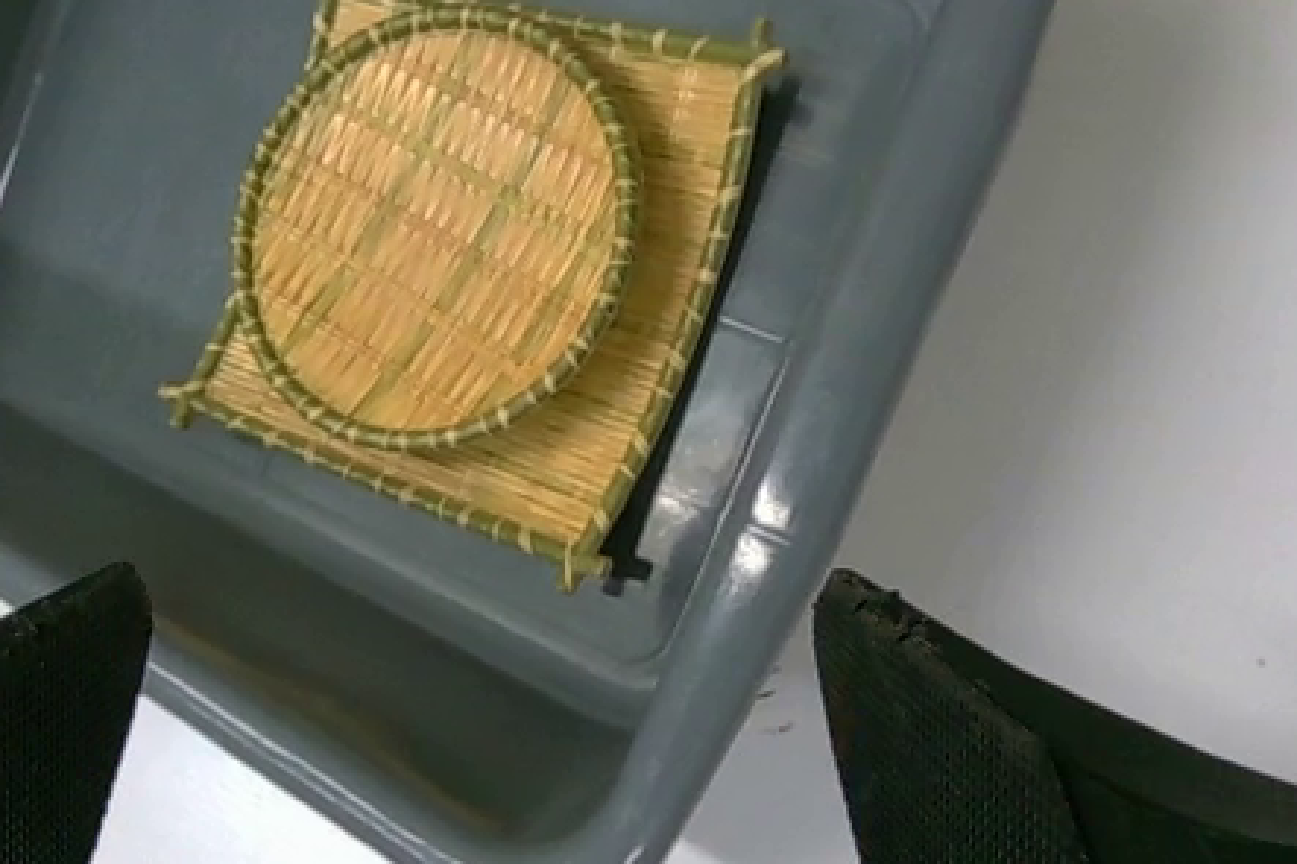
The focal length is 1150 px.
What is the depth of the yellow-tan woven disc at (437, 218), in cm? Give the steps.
True size ≈ 17.5 cm
Endpoints: (437, 10), (437, 446)
Size in pixels = 446 − 10 = 436 px
Distance = focal length × true size ÷ size in pixels = 1150 × 17.5 ÷ 436 = 46.2 cm
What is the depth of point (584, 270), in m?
0.426
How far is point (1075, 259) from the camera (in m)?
0.401
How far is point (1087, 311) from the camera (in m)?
0.397
